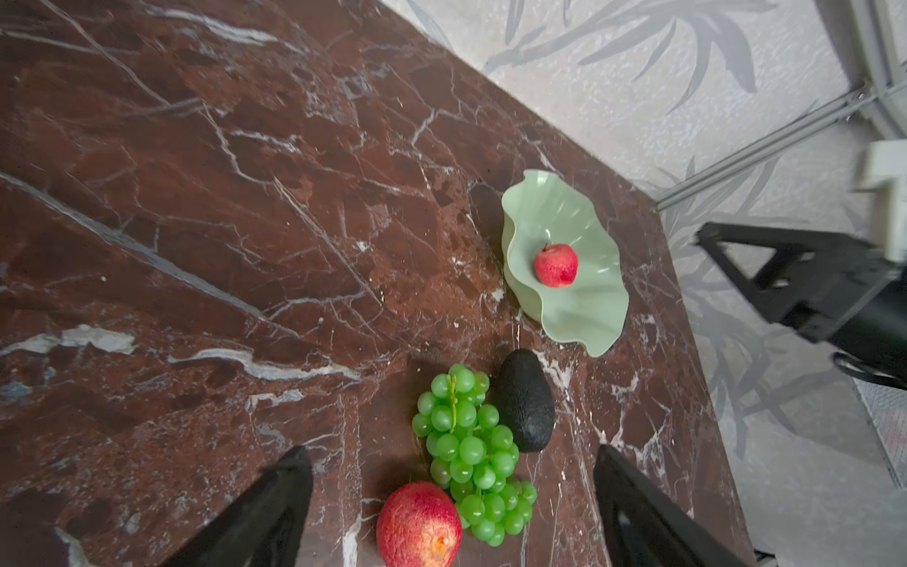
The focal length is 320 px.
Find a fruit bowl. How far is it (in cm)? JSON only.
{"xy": [549, 213], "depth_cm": 45.6}
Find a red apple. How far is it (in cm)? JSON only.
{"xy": [420, 528], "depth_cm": 21.2}
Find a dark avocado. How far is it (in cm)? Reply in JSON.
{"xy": [521, 392], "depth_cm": 30.3}
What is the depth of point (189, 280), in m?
0.225
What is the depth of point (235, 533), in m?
0.064
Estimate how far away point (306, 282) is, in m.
0.270
